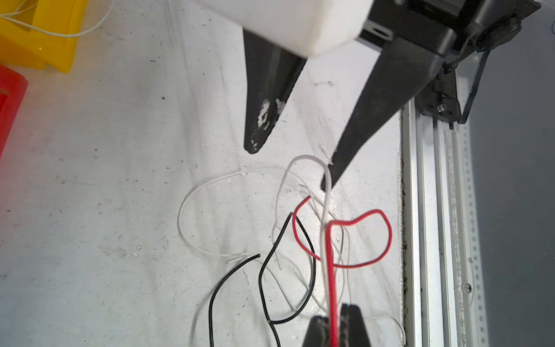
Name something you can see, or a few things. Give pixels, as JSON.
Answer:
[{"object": "red cable", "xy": [332, 272]}, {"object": "white cable", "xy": [308, 157]}]

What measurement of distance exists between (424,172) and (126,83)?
33.7 centimetres

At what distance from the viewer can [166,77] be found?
0.968 ft

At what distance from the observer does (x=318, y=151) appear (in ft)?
1.07

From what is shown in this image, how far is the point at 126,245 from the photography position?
0.26 meters

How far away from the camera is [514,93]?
0.46 metres

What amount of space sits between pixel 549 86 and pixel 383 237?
0.48 m

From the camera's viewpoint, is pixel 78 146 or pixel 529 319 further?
pixel 529 319

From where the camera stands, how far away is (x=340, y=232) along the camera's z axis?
0.31m

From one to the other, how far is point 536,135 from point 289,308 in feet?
1.58

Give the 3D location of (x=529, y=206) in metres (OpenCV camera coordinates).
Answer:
(0.373, 0.046, 0.410)

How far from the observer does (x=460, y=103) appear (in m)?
0.41

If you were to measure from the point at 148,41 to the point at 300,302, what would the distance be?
0.875 feet

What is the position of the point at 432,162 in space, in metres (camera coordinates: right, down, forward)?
(0.204, -0.013, 0.375)

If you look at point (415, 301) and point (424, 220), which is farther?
point (424, 220)

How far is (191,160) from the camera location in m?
0.29

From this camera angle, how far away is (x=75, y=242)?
0.819ft

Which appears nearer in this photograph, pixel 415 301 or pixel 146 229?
pixel 146 229
